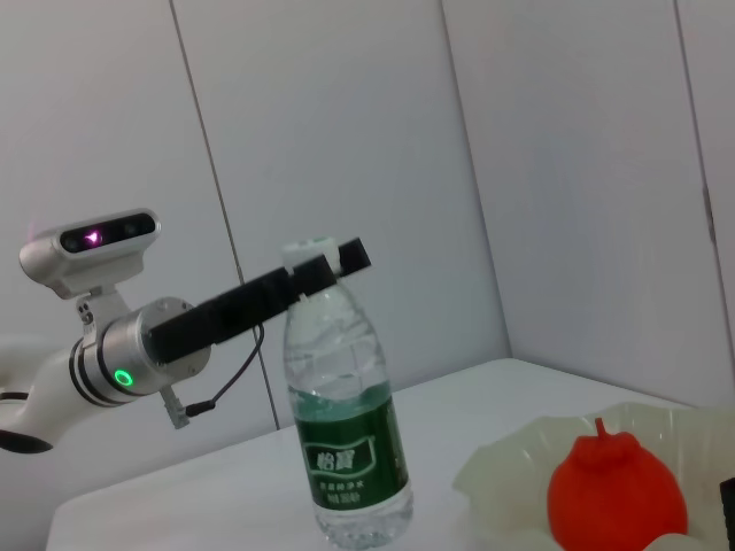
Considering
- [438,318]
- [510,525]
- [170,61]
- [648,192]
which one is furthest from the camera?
[438,318]

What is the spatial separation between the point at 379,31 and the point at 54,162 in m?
0.419

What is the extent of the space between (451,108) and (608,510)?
62.4 cm

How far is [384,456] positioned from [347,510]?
39 mm

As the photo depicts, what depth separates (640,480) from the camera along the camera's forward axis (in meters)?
0.436

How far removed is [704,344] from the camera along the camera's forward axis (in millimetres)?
624

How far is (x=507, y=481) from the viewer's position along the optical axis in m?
0.505

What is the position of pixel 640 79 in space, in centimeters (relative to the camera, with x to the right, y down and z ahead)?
(23.1, -17.2, 61.2)

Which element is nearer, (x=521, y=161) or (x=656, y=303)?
(x=656, y=303)

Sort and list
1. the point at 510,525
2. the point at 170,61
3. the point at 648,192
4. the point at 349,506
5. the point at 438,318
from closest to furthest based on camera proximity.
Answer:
the point at 349,506 < the point at 510,525 < the point at 648,192 < the point at 170,61 < the point at 438,318

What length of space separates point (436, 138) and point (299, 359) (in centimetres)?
57.8

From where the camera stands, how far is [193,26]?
80.7 cm

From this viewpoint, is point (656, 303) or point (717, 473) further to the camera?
point (656, 303)

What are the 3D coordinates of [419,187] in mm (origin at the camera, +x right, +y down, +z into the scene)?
(59, -119, 923)

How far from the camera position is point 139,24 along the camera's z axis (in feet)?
2.585

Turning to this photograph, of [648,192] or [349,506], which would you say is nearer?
[349,506]

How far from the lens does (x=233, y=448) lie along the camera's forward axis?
841 millimetres

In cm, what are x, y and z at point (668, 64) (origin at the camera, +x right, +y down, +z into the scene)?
(24.2, -17.5, 57.9)

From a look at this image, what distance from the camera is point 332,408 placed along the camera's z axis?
1.345 feet

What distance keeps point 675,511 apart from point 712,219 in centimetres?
25.9

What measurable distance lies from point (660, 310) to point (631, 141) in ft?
0.532

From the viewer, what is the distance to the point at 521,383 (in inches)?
33.36

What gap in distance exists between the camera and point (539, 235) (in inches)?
32.48
